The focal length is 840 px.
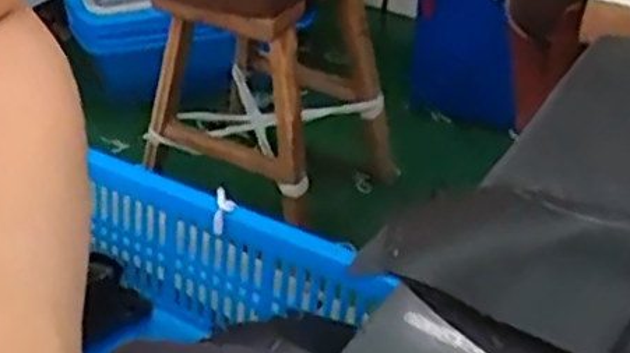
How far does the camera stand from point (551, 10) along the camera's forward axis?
72.5cm

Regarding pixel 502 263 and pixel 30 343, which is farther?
pixel 502 263

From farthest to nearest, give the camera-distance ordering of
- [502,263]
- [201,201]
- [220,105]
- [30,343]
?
[220,105]
[201,201]
[502,263]
[30,343]

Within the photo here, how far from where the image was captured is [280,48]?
125.1 centimetres

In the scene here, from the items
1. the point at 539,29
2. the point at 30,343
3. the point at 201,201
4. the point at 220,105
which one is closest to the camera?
the point at 30,343

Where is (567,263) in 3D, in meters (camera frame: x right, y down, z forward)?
(0.104, 0.036, 0.366)

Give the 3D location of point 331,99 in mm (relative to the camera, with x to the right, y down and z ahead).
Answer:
(30, -144, 1594)

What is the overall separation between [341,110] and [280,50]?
337 millimetres

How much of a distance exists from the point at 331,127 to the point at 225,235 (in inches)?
29.62

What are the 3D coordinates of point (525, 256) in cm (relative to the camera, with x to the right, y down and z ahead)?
(9.2, 3.5, 38.5)

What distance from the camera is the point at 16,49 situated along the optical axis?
0.31m

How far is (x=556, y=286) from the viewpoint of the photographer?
0.38m

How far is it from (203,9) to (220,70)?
0.46 meters

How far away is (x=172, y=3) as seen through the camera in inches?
48.28

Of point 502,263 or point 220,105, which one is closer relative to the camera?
point 502,263

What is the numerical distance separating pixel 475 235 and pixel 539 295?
39 millimetres

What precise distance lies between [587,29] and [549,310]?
12.92 inches

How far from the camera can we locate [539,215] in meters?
0.36

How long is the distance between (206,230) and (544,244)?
0.63 m

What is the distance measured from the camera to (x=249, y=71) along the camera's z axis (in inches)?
65.85

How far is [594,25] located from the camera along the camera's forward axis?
64.1cm

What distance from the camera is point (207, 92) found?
1719mm

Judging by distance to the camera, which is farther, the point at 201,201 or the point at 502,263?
the point at 201,201
